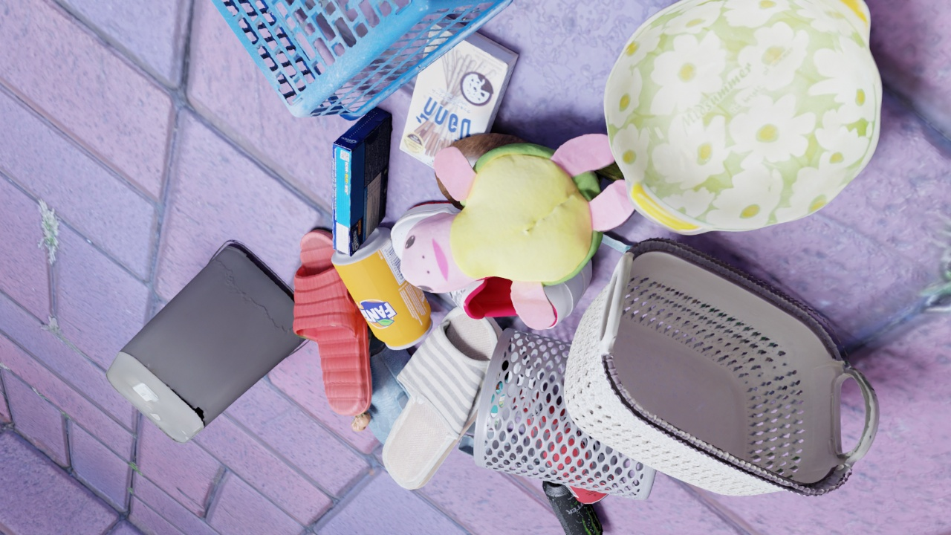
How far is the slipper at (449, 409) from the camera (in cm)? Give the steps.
Edge pixels: (462, 310), (408, 489)
Real size across the line of sight ≈ 23.6 cm
Size in pixels = √((462 − 408)² + (489 − 310)²) = 187 px
Focal length ≈ 680 px
Distance from the camera = focal length × real size / size in pixels = 680 × 23.6 / 187 = 85.8 cm
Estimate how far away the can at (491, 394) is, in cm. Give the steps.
Edge pixels: (507, 360), (484, 422)
Real size across the line of sight ≈ 8.6 cm
Size in pixels = √((507 − 484)² + (422 − 360)²) = 66 px
Distance from the camera = focal length × real size / size in pixels = 680 × 8.6 / 66 = 88.6 cm
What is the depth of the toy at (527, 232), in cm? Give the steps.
Edge pixels: (397, 220), (626, 220)
Real size across the line of sight ≈ 21.1 cm
Size in pixels = 626 − 397 = 229 px
Distance from the camera = focal length × real size / size in pixels = 680 × 21.1 / 229 = 62.7 cm
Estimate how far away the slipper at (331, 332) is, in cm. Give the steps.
Edge pixels: (301, 241), (366, 411)
Real size across the line of sight ≈ 23.4 cm
Size in pixels = √((366 − 301)² + (411 − 241)²) = 182 px
Distance from the camera = focal length × real size / size in pixels = 680 × 23.4 / 182 = 87.4 cm
